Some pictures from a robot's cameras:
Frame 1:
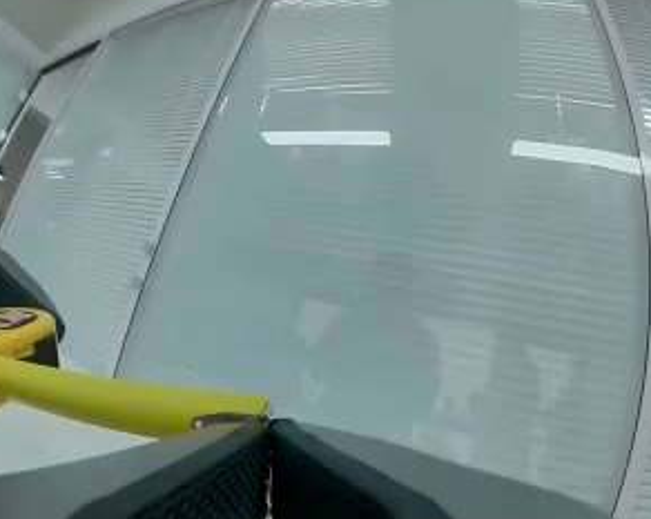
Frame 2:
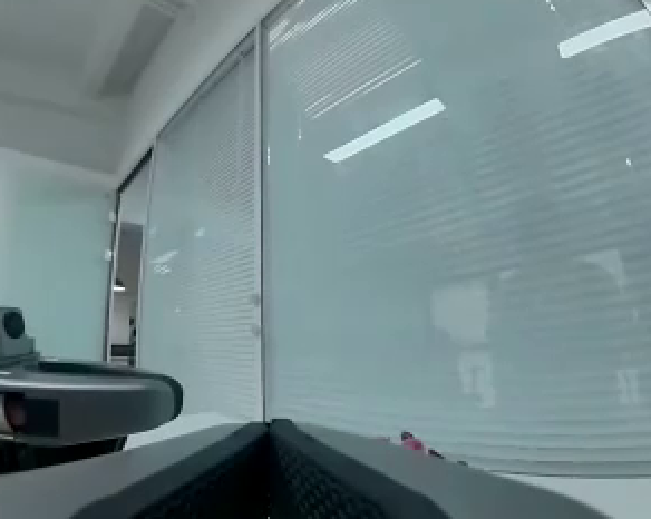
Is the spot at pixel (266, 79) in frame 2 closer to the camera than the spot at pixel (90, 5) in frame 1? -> Yes.
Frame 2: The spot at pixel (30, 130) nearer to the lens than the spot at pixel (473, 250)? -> No.
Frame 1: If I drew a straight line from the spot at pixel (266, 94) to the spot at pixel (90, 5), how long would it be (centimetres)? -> 223.0
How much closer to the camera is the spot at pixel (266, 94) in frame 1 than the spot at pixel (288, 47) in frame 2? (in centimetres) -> 21.8
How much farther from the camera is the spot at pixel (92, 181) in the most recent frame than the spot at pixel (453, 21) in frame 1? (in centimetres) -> 154.2
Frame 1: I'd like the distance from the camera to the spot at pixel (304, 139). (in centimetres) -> 78.2
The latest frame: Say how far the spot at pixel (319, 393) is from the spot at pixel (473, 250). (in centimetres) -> 48.4
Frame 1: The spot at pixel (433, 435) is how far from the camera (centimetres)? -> 53.0
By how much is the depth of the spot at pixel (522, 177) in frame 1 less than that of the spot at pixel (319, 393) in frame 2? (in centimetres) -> 19.0
